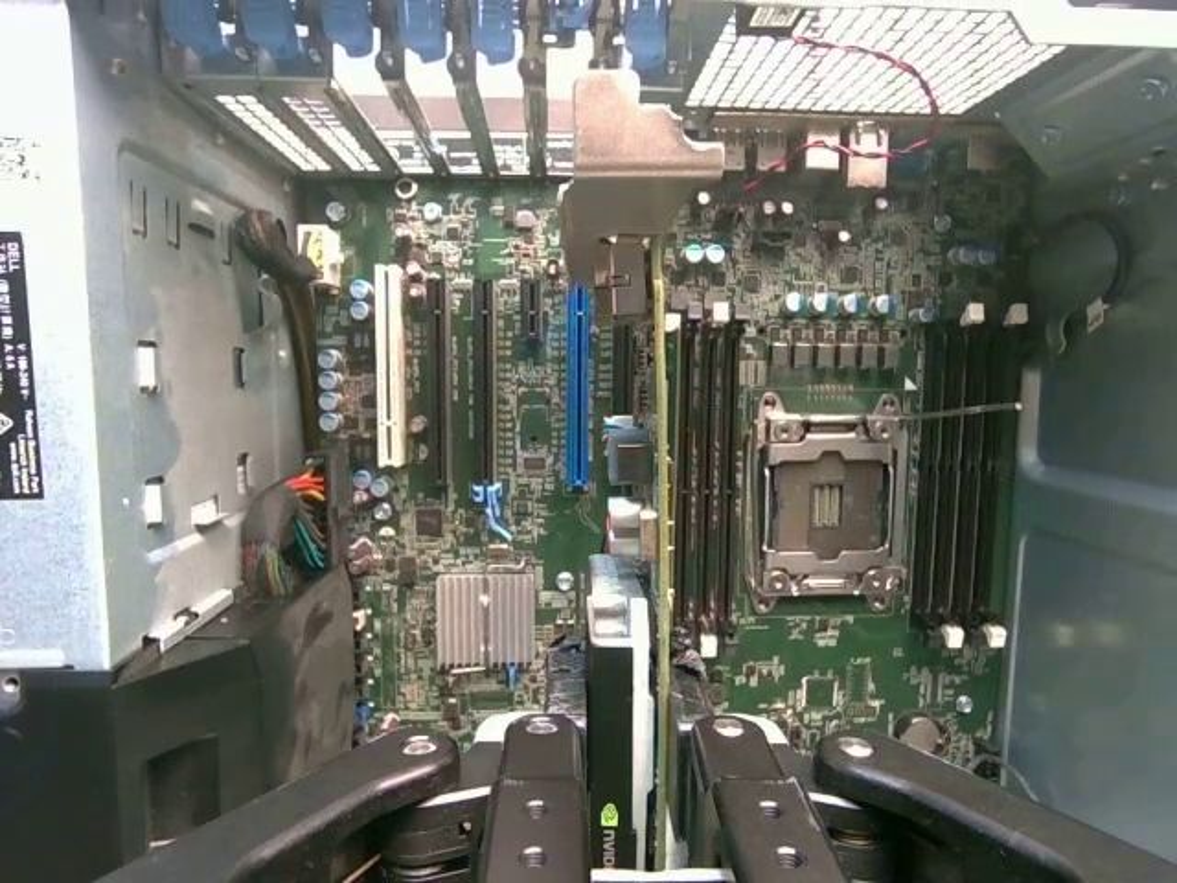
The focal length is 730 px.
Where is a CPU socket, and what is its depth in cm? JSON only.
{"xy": [828, 492], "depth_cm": 33.3}
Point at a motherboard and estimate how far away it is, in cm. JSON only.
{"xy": [843, 322], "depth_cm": 32.7}
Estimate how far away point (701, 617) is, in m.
0.33
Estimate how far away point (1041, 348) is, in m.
0.32
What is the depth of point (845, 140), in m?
0.29
